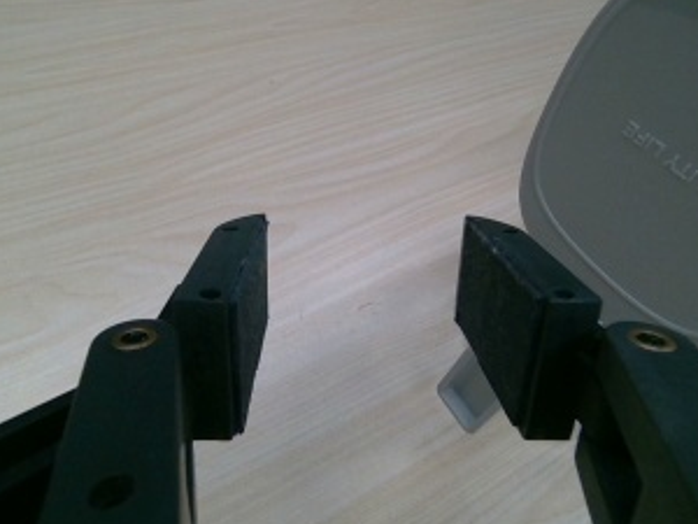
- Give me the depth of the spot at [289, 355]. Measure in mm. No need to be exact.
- Approximately 225 mm.
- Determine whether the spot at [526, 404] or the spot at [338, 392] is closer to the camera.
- The spot at [526, 404] is closer.
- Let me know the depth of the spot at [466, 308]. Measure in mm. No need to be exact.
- Close to 118 mm.
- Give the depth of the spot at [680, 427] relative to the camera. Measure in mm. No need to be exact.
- Depth: 58 mm.
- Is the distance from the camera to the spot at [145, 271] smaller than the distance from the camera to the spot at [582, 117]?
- no
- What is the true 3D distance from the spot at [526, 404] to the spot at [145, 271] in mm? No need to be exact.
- It comes to 201 mm.
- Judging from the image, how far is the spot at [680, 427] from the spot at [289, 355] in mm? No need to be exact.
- About 180 mm.
